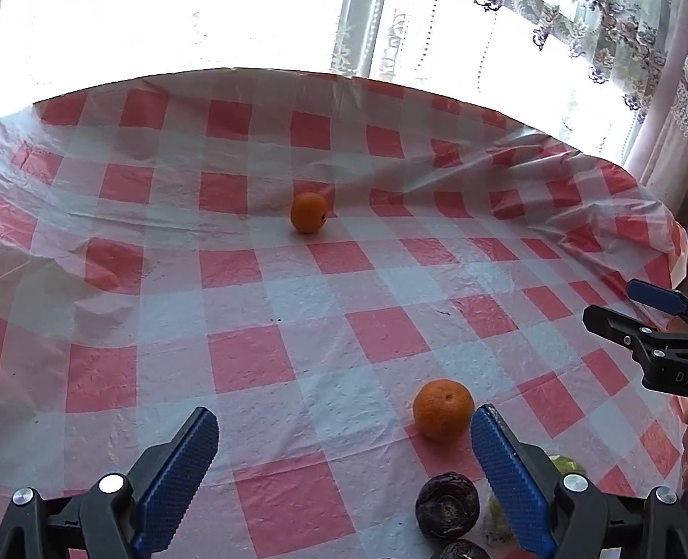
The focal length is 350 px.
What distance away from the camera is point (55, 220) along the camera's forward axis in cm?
23.2

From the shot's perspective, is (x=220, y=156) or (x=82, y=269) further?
(x=220, y=156)

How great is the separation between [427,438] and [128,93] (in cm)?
48.2

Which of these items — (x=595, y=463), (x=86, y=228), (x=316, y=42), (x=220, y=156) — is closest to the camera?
(x=595, y=463)

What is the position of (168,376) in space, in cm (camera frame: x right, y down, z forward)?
(-12.2, 6.4, 21.5)

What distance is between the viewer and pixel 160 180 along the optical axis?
0.34 meters

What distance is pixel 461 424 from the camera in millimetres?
198

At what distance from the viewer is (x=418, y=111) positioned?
0.51 metres

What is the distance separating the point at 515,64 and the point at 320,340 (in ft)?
2.35

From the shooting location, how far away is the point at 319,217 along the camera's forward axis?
1.243ft

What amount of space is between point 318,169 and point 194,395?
0.33 m

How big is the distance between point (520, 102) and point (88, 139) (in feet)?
2.63

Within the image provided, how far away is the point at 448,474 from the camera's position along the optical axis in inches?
6.61

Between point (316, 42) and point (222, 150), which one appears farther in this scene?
point (316, 42)

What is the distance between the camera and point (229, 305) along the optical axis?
281 mm

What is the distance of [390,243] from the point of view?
0.40 m

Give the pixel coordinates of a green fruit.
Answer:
[498,516]

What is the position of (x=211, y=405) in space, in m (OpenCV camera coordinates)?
(-0.086, 0.080, 0.206)
